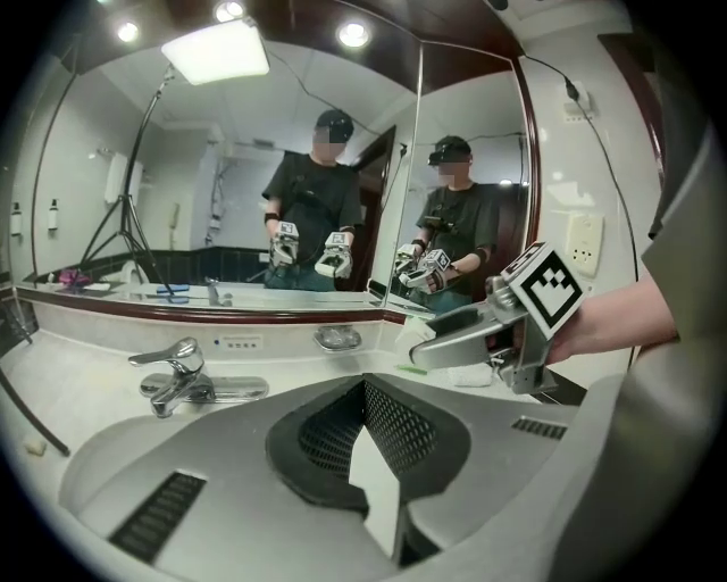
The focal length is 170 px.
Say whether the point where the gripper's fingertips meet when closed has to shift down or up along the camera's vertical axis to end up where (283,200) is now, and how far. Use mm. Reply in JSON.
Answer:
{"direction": "up", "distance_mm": 523}

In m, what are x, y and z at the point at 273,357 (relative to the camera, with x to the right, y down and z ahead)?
(-0.211, 0.167, 0.374)

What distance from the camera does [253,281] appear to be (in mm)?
2194

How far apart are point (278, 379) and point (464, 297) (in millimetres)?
908

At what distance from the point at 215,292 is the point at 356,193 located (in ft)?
2.70

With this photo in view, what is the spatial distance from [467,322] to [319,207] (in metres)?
0.90

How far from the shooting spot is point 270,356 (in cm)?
37.1

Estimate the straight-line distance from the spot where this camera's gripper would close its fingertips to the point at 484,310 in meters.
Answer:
0.16

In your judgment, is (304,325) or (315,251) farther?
(315,251)

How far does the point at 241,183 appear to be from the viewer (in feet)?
5.56

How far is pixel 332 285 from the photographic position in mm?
1046

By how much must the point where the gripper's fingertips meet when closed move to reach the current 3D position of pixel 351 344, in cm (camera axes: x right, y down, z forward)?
(-2.7, 7.1, 25.9)

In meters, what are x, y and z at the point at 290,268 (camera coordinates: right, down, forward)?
(-0.395, -0.114, 0.922)

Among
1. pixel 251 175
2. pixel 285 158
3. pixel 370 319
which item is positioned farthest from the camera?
pixel 251 175

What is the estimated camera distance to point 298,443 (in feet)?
0.14

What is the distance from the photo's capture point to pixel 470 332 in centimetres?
14.7

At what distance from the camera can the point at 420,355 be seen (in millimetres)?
162

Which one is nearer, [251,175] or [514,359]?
[514,359]

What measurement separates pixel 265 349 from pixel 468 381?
51.9 cm

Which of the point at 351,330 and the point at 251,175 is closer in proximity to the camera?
the point at 351,330

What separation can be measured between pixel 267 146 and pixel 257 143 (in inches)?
5.02

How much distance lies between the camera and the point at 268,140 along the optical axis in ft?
4.90

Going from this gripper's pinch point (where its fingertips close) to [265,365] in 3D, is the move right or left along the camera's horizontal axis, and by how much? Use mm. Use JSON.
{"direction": "left", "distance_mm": 232}

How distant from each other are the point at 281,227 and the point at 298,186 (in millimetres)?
307

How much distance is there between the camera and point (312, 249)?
0.93 meters

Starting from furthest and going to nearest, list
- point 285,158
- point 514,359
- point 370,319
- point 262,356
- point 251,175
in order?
point 251,175 → point 285,158 → point 370,319 → point 262,356 → point 514,359

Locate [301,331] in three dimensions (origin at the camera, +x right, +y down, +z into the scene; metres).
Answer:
(-0.138, 0.100, 0.387)
